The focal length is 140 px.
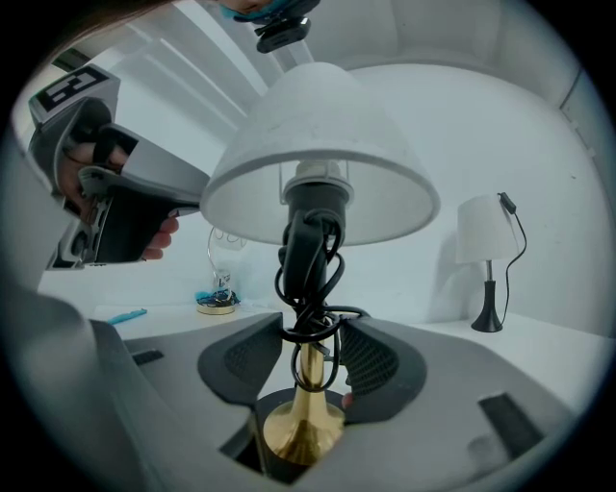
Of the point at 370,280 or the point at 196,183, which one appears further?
the point at 370,280

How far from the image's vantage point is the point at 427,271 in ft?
1.361

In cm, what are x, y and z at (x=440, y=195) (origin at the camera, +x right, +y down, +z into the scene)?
(49.9, -18.6, 42.4)

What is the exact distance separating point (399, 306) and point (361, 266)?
0.646 feet

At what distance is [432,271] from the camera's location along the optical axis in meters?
0.407

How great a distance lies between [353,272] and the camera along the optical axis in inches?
20.36

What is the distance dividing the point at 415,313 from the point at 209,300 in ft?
2.529

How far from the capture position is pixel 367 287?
0.490m

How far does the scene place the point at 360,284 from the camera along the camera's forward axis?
0.500 meters

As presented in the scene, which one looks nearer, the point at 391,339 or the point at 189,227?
the point at 391,339

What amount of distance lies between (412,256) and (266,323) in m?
0.528

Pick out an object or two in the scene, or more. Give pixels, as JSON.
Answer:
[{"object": "black cord", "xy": [307, 259]}]

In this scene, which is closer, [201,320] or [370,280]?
[201,320]

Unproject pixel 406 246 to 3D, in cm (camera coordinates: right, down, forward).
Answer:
(34.6, 0.7, 45.7)

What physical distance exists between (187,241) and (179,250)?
50 mm

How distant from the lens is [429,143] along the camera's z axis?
0.462m

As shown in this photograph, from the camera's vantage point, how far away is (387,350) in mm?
54

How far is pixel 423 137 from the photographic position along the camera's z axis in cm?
47.8
